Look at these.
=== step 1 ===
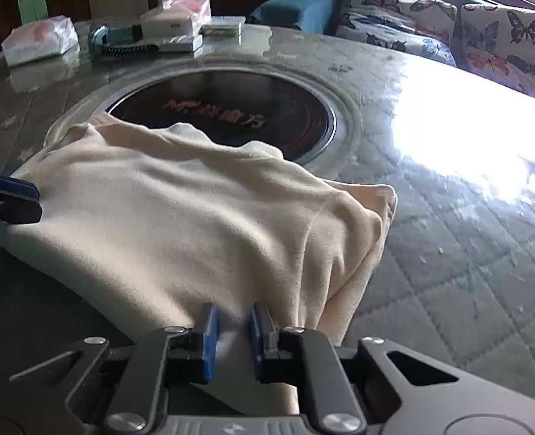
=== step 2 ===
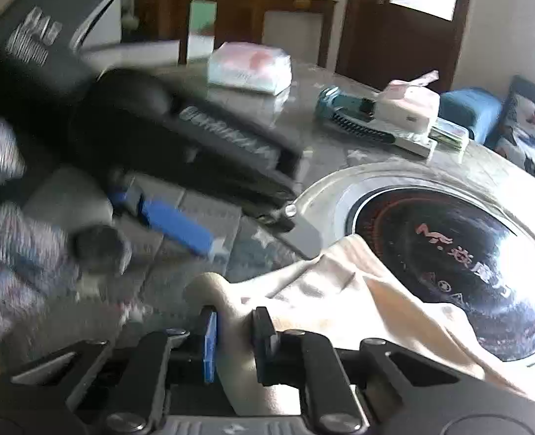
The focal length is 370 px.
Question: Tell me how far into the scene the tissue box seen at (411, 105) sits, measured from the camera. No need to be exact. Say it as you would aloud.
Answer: Forty-nine centimetres

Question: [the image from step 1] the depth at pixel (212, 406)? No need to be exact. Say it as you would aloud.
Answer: Fourteen centimetres

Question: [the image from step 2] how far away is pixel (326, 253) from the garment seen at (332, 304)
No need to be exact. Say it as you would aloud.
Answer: Six centimetres

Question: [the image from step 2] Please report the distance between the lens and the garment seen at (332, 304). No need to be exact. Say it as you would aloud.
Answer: Twenty-one centimetres

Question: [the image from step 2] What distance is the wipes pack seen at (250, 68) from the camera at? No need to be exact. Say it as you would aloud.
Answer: Fifty-six centimetres

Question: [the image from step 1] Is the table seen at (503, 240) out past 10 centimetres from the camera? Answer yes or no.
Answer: Yes

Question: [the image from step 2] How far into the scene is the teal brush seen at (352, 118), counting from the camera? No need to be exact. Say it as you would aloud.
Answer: Forty-nine centimetres

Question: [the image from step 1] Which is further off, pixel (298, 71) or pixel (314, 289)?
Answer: Pixel (298, 71)

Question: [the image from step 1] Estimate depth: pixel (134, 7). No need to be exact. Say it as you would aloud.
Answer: Two hundred thirty-two centimetres

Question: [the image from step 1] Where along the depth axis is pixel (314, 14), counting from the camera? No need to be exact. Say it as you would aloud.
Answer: One hundred forty-three centimetres

